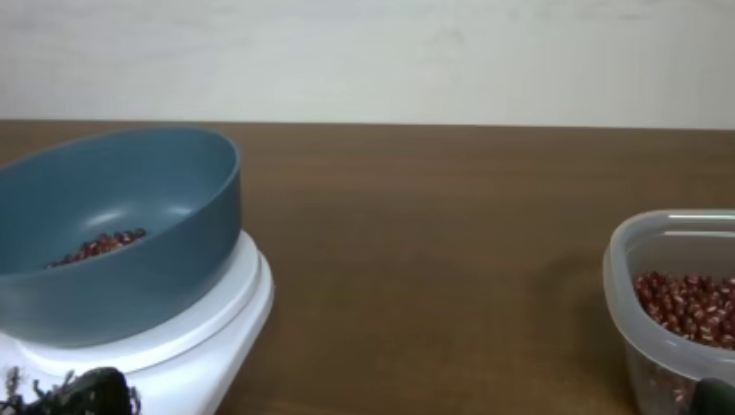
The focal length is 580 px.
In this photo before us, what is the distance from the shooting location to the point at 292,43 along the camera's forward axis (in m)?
0.627

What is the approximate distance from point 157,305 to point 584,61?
0.452 m

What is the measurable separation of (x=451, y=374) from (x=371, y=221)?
0.175 m

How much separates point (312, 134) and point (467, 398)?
39.3 cm

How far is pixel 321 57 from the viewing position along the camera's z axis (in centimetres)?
62.7

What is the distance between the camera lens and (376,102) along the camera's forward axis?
0.637m

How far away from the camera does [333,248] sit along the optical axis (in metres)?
0.445

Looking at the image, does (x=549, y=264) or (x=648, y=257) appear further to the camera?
(x=549, y=264)

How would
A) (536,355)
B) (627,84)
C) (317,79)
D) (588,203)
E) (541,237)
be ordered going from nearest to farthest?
(536,355), (541,237), (588,203), (627,84), (317,79)

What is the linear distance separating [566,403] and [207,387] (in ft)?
0.615

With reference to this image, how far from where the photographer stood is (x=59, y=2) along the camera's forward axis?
0.675 meters

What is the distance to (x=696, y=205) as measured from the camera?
0.443 m

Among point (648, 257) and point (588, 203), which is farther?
point (588, 203)

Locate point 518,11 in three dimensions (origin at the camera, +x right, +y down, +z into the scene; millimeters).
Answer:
(148, -191, 548)

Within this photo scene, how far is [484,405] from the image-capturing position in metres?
0.303

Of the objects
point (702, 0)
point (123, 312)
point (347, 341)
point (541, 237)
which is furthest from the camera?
point (702, 0)

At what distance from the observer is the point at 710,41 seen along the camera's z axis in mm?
516

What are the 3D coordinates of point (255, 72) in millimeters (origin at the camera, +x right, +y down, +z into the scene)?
(-124, -152, 657)

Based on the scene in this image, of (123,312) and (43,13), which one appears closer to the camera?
(123,312)

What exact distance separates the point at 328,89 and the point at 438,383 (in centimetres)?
40.4

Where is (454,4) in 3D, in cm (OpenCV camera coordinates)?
(8.7, -20.1, 56.1)

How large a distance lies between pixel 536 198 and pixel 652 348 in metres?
0.255

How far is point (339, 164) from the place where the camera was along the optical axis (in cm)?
56.6
